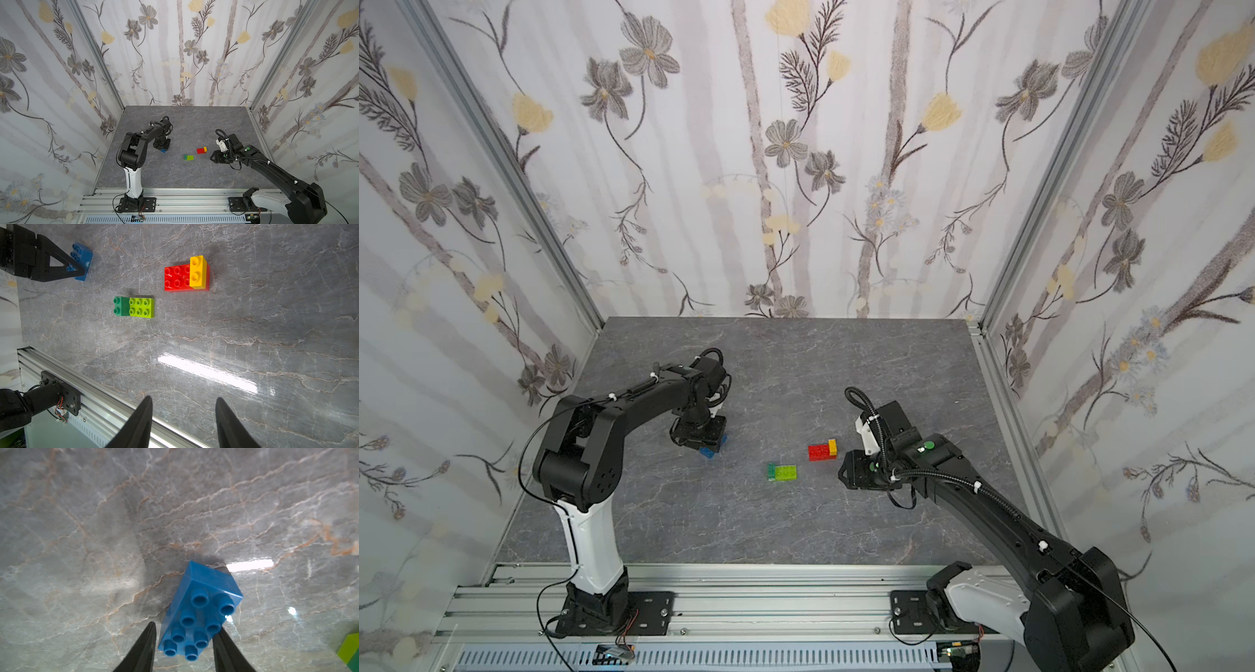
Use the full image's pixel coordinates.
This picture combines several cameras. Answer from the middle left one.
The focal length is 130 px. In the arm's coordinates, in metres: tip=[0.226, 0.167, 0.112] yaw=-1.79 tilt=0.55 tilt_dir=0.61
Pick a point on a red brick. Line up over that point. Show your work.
Red brick: pixel (177, 278)
Where the gripper would land: (211, 361)
Gap right in the image ~ -0.049 m
Gap up in the image ~ 0.113 m
Image right, in the arm's axes = (cos(yaw), sin(yaw)) = (cos(-1.79), sin(-1.79)) = (-0.217, -0.976)
Image up, in the arm's axes = (-sin(yaw), cos(yaw)) = (0.976, -0.217)
Move = gap right * image right + gap up * image up = -0.049 * (-0.217, -0.976) + 0.113 * (0.976, -0.217) = (0.121, 0.023) m
Target = tip + move = (0.226, 0.167) + (0.121, 0.023) = (0.347, 0.190) m
Distance to move = sqrt(0.121**2 + 0.023**2) = 0.123 m
Lined up already (within 0.02 m)? 0.123 >= 0.02, so no
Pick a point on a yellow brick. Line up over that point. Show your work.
Yellow brick: pixel (197, 271)
Where the gripper would land: (211, 361)
Gap right in the image ~ -0.012 m
Gap up in the image ~ 0.111 m
Image right, in the arm's axes = (cos(yaw), sin(yaw)) = (cos(-1.79), sin(-1.79)) = (-0.217, -0.976)
Image up, in the arm's axes = (-sin(yaw), cos(yaw)) = (0.976, -0.217)
Move = gap right * image right + gap up * image up = -0.012 * (-0.217, -0.976) + 0.111 * (0.976, -0.217) = (0.111, -0.012) m
Target = tip + move = (0.226, 0.167) + (0.111, -0.012) = (0.337, 0.155) m
Distance to move = sqrt(0.111**2 + (-0.012)**2) = 0.112 m
Lined up already (within 0.02 m)? 0.112 >= 0.02, so no
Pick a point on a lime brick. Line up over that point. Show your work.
Lime brick: pixel (142, 308)
Where the gripper would land: (211, 361)
Gap right in the image ~ -0.122 m
Gap up in the image ~ 0.076 m
Image right, in the arm's axes = (cos(yaw), sin(yaw)) = (cos(-1.79), sin(-1.79)) = (-0.217, -0.976)
Image up, in the arm's axes = (-sin(yaw), cos(yaw)) = (0.976, -0.217)
Move = gap right * image right + gap up * image up = -0.122 * (-0.217, -0.976) + 0.076 * (0.976, -0.217) = (0.101, 0.103) m
Target = tip + move = (0.226, 0.167) + (0.101, 0.103) = (0.327, 0.270) m
Distance to move = sqrt(0.101**2 + 0.103**2) = 0.144 m
Lined up already (within 0.02 m)? 0.144 >= 0.02, so no
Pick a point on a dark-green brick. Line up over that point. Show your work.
Dark-green brick: pixel (120, 306)
Where the gripper would land: (211, 361)
Gap right in the image ~ -0.152 m
Gap up in the image ~ 0.079 m
Image right, in the arm's axes = (cos(yaw), sin(yaw)) = (cos(-1.79), sin(-1.79)) = (-0.217, -0.976)
Image up, in the arm's axes = (-sin(yaw), cos(yaw)) = (0.976, -0.217)
Move = gap right * image right + gap up * image up = -0.152 * (-0.217, -0.976) + 0.079 * (0.976, -0.217) = (0.110, 0.131) m
Target = tip + move = (0.226, 0.167) + (0.110, 0.131) = (0.336, 0.298) m
Distance to move = sqrt(0.110**2 + 0.131**2) = 0.171 m
Lined up already (within 0.02 m)? 0.171 >= 0.02, so no
